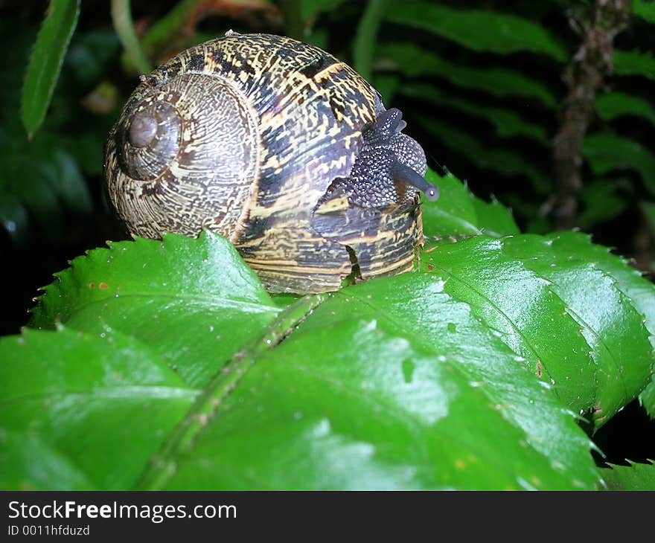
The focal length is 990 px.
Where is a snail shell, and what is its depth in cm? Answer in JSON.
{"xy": [268, 162], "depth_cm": 9.6}
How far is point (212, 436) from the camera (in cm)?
7.4
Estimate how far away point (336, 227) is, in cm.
9.8
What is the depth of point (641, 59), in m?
0.13
